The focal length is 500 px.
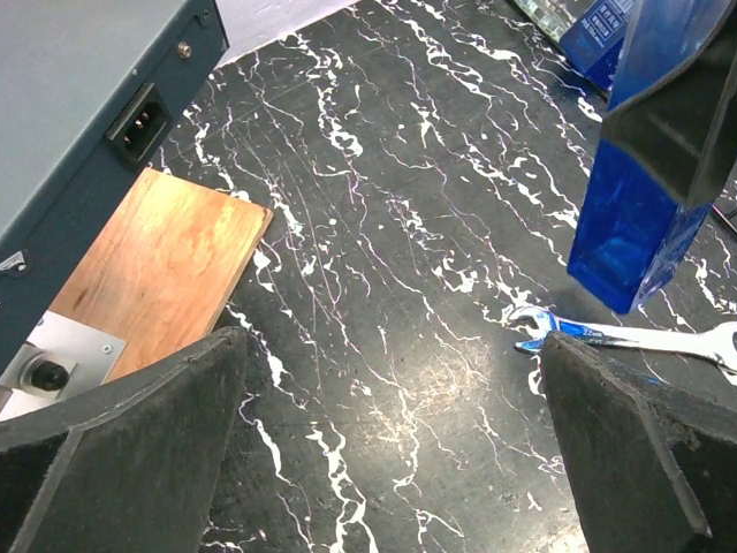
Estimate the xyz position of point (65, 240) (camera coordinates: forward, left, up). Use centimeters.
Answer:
(19.8, 11.7, 1.4)

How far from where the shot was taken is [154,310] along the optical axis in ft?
1.540

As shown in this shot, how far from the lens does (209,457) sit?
0.406 ft

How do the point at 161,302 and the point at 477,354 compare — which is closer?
the point at 477,354

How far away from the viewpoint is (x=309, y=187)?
525 millimetres

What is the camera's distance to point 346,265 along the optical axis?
486 mm

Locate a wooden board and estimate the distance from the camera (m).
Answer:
[167,272], 0.484 m

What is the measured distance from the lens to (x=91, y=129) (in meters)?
0.189

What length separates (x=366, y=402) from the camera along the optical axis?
43.3 centimetres

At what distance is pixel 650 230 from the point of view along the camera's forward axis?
300mm

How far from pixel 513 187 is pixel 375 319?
0.199 meters

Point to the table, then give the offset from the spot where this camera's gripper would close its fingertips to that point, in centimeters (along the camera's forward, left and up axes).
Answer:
(439,265), offset (32.9, -6.2, 3.0)

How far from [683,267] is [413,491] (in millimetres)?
327

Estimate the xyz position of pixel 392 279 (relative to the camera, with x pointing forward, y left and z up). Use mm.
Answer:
(477, -23, -3)

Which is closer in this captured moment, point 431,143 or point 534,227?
point 534,227

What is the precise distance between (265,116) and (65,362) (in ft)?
1.040

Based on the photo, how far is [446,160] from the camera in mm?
524

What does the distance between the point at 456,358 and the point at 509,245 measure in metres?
0.125
